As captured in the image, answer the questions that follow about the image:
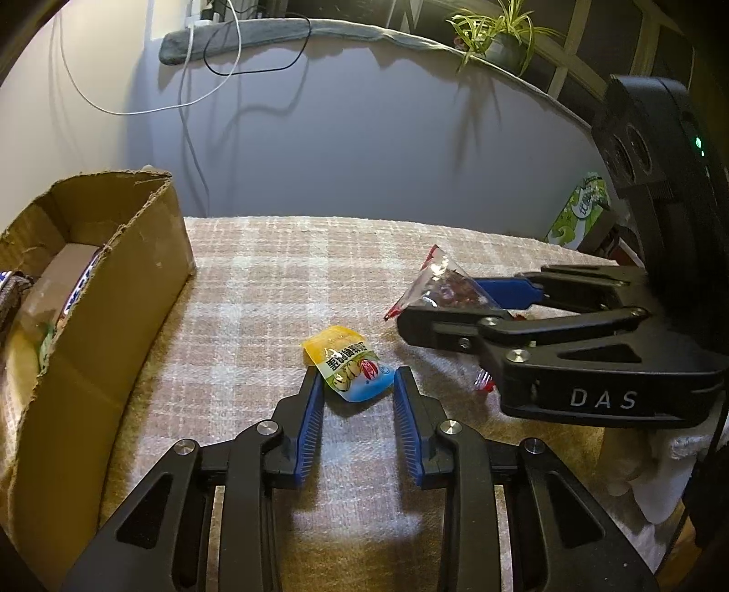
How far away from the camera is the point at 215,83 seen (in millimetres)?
364

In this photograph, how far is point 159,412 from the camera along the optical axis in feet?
0.322

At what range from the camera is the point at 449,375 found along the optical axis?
0.143 m

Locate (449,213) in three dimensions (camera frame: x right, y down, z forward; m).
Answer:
(0.237, -0.236, 0.695)

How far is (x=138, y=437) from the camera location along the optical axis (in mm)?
87

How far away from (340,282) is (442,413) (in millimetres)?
105

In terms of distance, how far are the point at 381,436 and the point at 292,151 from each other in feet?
1.889

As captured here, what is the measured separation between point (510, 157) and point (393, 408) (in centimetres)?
70.5

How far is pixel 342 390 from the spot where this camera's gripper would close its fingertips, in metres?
0.024

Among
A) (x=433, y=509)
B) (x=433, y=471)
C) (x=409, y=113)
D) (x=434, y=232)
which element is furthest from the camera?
(x=409, y=113)

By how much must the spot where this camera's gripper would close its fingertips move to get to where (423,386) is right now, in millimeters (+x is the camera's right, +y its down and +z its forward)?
(33, 9, 6)

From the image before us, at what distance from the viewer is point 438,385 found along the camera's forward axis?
5.45 inches

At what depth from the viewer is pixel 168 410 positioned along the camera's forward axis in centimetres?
10.0

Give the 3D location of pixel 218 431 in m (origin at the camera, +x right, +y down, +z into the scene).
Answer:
(-0.062, 0.057, 0.102)

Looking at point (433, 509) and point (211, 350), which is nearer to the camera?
point (433, 509)

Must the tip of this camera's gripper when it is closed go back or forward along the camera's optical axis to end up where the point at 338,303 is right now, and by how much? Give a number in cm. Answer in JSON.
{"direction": "forward", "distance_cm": 2.9}

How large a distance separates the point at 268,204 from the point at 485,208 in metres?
0.572

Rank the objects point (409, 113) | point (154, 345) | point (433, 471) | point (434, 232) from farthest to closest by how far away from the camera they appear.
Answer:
point (409, 113), point (434, 232), point (154, 345), point (433, 471)

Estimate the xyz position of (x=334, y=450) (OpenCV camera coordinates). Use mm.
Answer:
(-11, 64, 109)

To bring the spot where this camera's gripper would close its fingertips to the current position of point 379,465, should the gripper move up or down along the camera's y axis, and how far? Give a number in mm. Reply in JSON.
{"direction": "down", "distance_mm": 37}

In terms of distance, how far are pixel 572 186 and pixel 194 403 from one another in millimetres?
979

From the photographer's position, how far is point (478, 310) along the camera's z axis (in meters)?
0.106

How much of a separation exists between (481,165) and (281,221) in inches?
23.37

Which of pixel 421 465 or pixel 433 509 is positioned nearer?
pixel 421 465

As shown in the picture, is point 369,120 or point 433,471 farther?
point 369,120

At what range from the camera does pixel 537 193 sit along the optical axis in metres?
0.647

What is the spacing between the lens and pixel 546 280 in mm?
130
